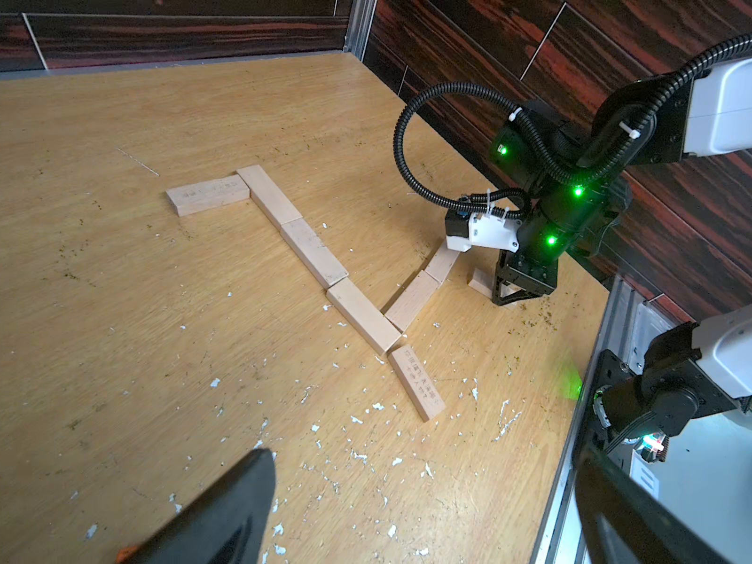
From the lens, the printed plank is about 333 millimeters away.
